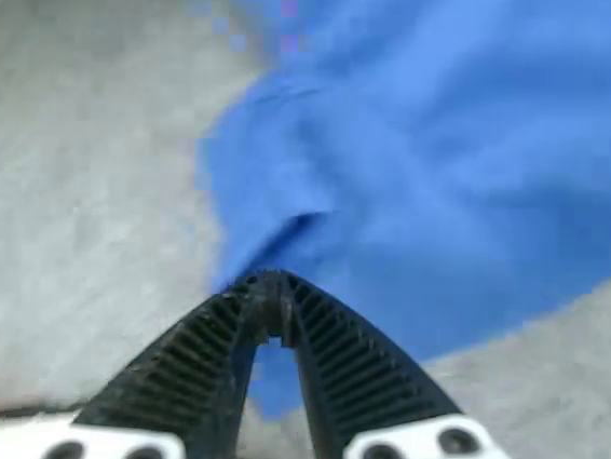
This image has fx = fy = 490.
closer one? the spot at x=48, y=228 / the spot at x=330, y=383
The spot at x=330, y=383.
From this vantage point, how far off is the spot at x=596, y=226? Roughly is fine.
Roughly 0.18 m.
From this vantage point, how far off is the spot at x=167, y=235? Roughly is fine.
Roughly 0.17 m.
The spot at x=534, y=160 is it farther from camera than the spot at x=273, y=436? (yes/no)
No.
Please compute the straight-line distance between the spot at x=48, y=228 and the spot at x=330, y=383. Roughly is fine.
Roughly 0.13 m.
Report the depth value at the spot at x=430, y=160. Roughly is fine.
Roughly 0.17 m.
